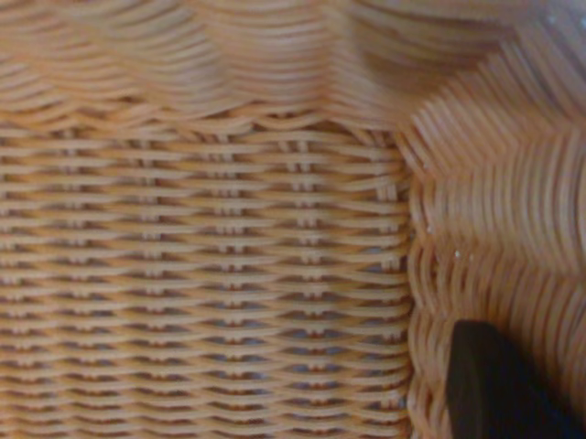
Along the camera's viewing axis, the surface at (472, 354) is 4.2 inches out.
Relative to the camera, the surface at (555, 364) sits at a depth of 3.9 inches.
